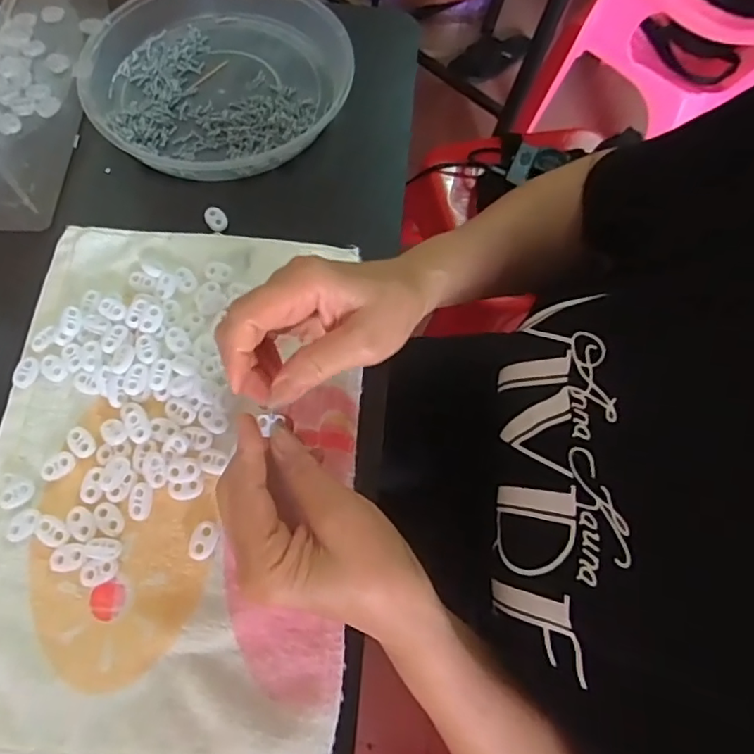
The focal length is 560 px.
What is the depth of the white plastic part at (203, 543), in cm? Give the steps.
Opposite edges: (211, 521), (196, 561)
Physical size: about 2.6 cm
Size in the image = sqrt((211 - 196)^2 + (561 - 521)^2) = 43 px
Depth = focal length * physical size / size in the image = 560 * 2.6 / 43 = 33.9 cm
